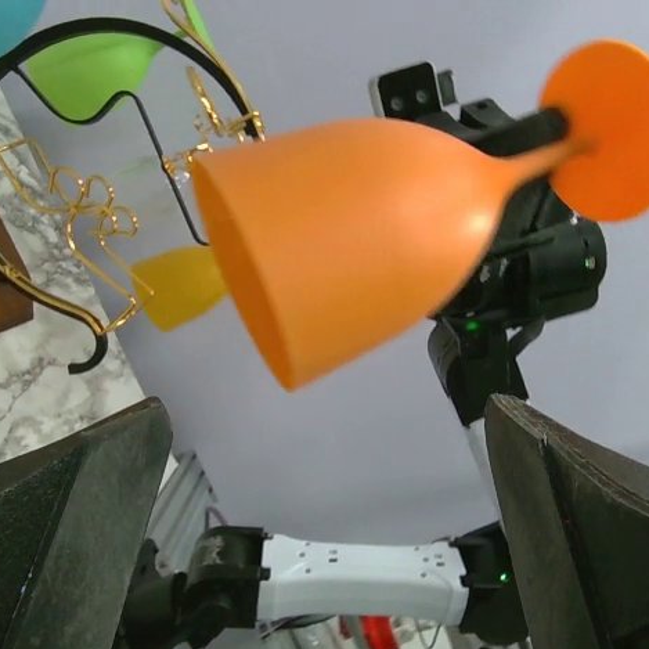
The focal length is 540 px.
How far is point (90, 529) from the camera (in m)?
0.103
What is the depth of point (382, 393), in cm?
77.3
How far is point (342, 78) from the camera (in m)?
0.682
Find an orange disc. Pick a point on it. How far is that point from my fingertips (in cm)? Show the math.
Where the fingertips would meet: pixel (326, 407), depth ≈ 14.9 cm
Orange disc: pixel (616, 97), depth ≈ 21.3 cm
Forward = object depth - fingertip depth = 21.3 - 14.9 = 6.4 cm
Right of the fingertips ≈ 11.2 cm
Down from the fingertips ≈ -11.4 cm
Total distance = √(forward² + right² + down²) = √(6.4² + 11.2² + (-11.4)²) = 17.2 cm
